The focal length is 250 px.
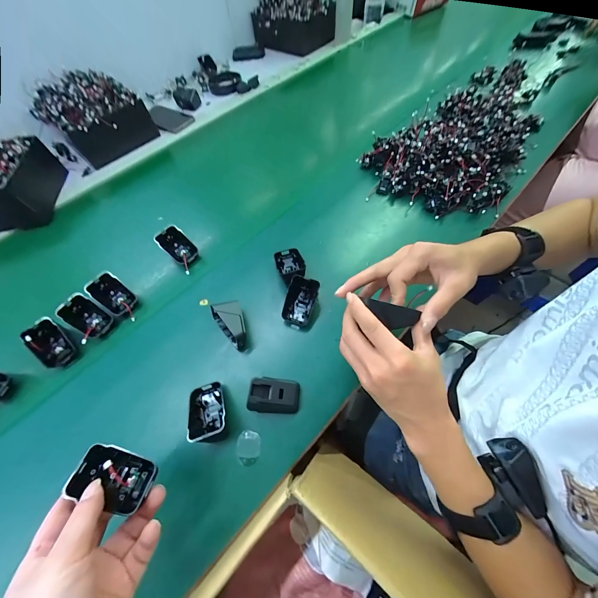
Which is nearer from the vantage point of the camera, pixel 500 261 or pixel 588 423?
pixel 588 423

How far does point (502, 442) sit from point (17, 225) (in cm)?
87.7

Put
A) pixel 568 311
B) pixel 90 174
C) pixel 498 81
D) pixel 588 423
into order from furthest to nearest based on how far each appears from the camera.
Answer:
pixel 498 81 → pixel 90 174 → pixel 568 311 → pixel 588 423

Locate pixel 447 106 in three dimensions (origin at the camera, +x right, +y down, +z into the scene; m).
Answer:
(0.353, -0.458, 0.605)

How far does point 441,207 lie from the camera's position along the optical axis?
458mm

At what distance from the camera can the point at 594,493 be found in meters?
0.188

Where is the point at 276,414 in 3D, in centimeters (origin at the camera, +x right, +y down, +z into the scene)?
(-3.0, 15.1, 33.3)

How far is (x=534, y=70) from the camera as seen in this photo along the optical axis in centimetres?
65.4

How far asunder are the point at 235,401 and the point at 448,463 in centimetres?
24.9

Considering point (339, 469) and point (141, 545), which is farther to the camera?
point (339, 469)

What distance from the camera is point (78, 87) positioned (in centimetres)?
60.6

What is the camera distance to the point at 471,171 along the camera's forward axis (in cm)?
45.3

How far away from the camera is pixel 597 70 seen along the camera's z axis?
2.147ft

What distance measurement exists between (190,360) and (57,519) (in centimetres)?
19.0

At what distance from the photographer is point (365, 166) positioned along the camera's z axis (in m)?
0.536

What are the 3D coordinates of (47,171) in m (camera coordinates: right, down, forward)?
(-0.553, -0.279, 0.559)

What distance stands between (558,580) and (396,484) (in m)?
0.230

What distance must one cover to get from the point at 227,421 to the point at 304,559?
0.174m

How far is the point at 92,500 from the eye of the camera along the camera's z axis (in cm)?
20.8

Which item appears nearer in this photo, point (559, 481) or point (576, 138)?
point (559, 481)

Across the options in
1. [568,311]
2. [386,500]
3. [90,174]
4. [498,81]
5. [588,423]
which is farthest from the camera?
[498,81]

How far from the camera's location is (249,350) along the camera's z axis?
38.0cm

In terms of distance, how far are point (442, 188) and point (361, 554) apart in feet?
1.801
